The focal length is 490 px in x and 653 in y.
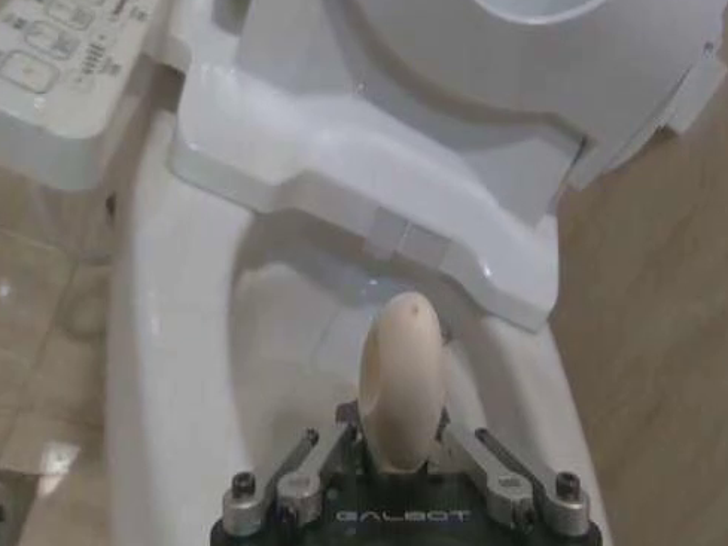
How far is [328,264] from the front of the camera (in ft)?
1.59

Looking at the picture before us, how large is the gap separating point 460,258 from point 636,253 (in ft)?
1.41

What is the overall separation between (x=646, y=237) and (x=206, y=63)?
0.67 meters

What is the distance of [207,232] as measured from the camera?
0.35 meters

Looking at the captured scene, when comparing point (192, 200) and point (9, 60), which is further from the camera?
point (192, 200)

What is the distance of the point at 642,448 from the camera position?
2.165 feet

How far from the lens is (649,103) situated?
40.7 cm

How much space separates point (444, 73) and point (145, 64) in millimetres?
232

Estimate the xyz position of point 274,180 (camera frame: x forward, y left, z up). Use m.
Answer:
(0.384, 0.072, 0.055)

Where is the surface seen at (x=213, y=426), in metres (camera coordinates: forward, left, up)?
(0.261, 0.082, -0.062)

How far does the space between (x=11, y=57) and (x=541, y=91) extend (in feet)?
1.22

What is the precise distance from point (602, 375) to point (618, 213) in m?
0.20

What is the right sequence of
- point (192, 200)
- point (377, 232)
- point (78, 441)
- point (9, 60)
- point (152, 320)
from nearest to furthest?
point (9, 60) < point (152, 320) < point (192, 200) < point (377, 232) < point (78, 441)

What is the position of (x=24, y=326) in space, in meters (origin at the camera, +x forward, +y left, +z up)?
(0.714, 0.502, -0.060)

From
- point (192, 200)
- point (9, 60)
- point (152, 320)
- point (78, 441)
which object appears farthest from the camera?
point (78, 441)

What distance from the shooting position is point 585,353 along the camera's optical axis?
77.7 centimetres

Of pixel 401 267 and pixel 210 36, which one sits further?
pixel 401 267

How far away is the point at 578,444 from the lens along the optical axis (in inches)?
17.17

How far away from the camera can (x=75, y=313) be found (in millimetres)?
765

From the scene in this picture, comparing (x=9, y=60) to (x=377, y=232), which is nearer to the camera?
(x=9, y=60)

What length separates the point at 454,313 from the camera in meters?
0.51

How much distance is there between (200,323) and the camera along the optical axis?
299 mm

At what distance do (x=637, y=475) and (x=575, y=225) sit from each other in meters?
0.34
